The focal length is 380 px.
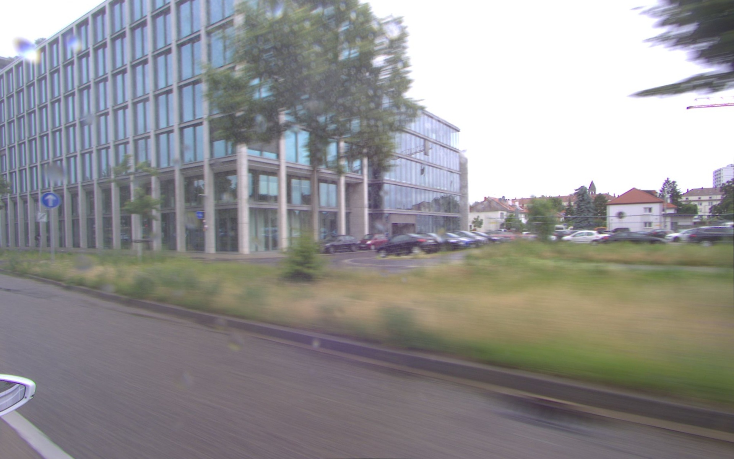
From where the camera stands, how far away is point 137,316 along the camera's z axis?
7.20 meters

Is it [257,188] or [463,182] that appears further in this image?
[463,182]

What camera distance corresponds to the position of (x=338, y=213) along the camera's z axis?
38346 mm

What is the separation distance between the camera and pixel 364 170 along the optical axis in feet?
136

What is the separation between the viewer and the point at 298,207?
117 feet

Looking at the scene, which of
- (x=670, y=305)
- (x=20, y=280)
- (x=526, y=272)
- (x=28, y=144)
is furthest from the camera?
(x=28, y=144)

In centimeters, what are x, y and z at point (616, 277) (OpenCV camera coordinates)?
(637, 100, 958)

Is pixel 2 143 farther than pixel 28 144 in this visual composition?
Yes

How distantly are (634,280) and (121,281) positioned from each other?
13132 millimetres

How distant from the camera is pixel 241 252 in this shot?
95.1 ft

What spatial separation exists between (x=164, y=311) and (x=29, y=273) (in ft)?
34.7

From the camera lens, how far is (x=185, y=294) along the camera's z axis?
7840 millimetres

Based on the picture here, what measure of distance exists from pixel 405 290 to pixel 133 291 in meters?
6.30

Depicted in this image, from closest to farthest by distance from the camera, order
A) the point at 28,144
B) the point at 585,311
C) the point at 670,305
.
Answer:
the point at 585,311
the point at 670,305
the point at 28,144

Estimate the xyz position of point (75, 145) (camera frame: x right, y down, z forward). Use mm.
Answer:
(-34226, -10304, 44031)

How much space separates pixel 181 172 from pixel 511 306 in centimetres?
3342

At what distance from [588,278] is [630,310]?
4250 mm

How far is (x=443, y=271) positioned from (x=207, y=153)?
1033 inches

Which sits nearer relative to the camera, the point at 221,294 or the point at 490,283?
the point at 221,294

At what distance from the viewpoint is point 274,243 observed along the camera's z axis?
3698 cm

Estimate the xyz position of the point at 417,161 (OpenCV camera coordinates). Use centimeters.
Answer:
(679, -985, 5113)

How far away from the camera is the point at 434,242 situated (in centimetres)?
2271

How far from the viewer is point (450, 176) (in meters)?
60.2
